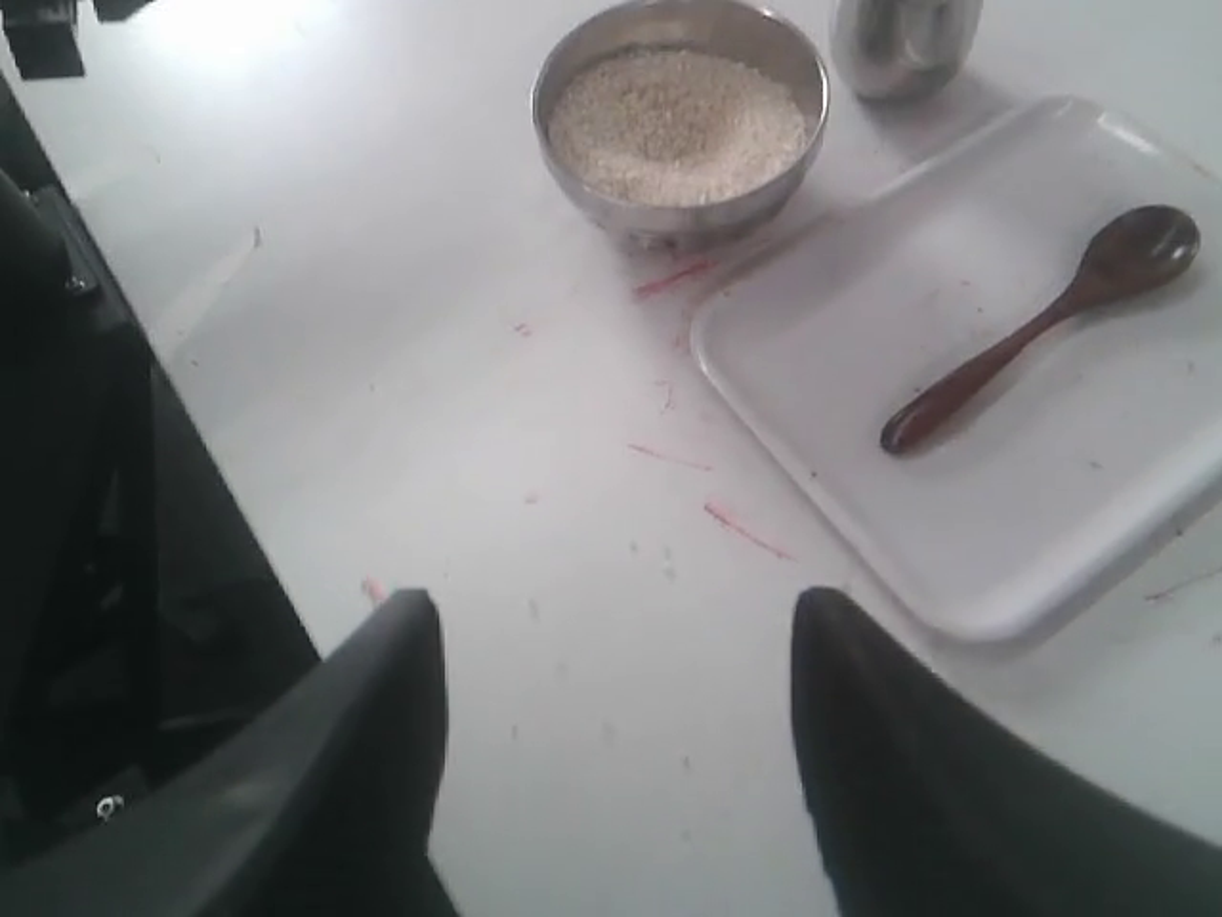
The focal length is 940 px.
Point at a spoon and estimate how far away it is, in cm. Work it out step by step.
Pixel: (1032, 333)
Endpoints: (908, 403), (1191, 218)
Span in the image = sqrt((1191 - 908)**2 + (403 - 218)**2) = 338 px
Actual span ~ 16.4 cm
Depth = focal length * actual span / span in the image = 940 * 16.4 / 338 = 45.6 cm
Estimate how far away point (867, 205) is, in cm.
49.7
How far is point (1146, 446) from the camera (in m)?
0.418
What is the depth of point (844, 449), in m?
0.428
